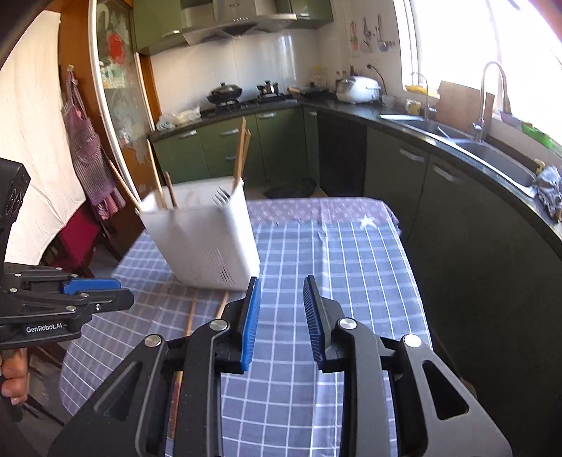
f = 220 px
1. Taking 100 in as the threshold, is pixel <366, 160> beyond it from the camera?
No.
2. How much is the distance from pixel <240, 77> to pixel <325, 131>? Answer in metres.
1.150 m
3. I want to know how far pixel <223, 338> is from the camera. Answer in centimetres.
It's 7.3 cm away.
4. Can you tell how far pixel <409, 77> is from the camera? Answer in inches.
Its depth is about 39.7 in.
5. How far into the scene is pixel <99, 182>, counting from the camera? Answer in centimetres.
Close to 92.6 cm.
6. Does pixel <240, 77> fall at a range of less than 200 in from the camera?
Yes.
